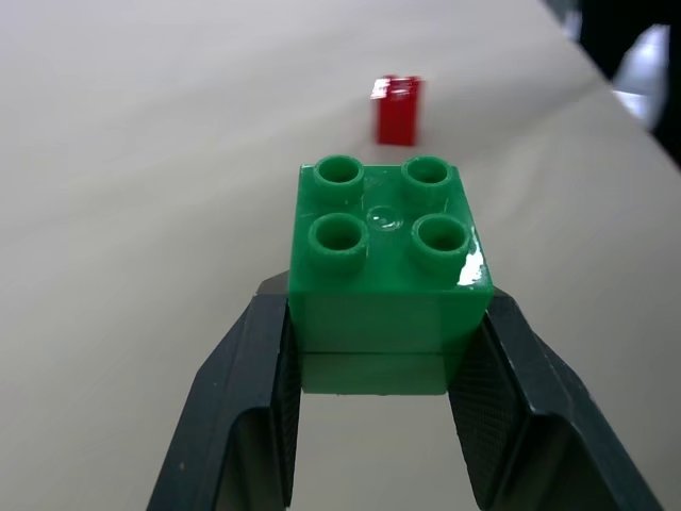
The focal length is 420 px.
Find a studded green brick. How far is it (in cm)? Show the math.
Pixel: (385, 253)
Edges: (292, 254), (482, 254)
Size in pixels = 482 − 292 = 190 px
Real size ≈ 3.3 cm
Depth = focal length × real size ÷ size in pixels = 420 × 3.3 ÷ 190 = 7.3 cm
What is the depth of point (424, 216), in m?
0.073
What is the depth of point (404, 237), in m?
0.075
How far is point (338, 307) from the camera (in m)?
0.071
